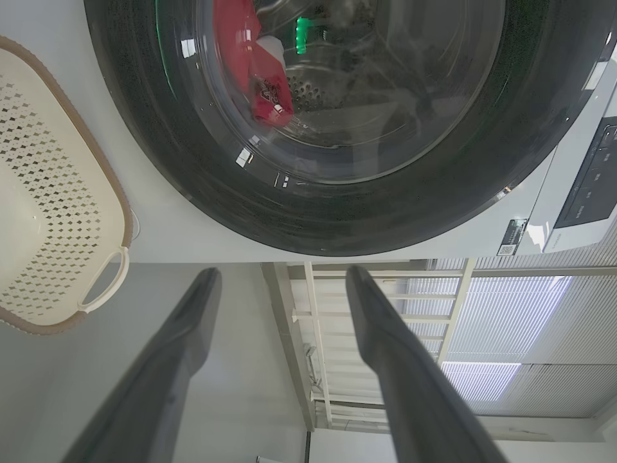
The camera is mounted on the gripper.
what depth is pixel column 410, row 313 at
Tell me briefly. Maybe 1.9 m.
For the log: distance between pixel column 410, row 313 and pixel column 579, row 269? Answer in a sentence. That's roughly 0.8 m.
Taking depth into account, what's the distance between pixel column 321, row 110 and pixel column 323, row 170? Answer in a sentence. I'd say 0.1 m.
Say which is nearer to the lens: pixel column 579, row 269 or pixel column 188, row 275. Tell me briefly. Pixel column 188, row 275, it seems.
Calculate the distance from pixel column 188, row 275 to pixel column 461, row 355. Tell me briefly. Just about 1.9 m.
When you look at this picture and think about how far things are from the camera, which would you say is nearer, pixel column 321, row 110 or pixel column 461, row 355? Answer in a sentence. Pixel column 321, row 110 is closer.
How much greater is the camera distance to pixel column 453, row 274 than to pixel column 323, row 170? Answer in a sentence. I'd say 1.3 m.
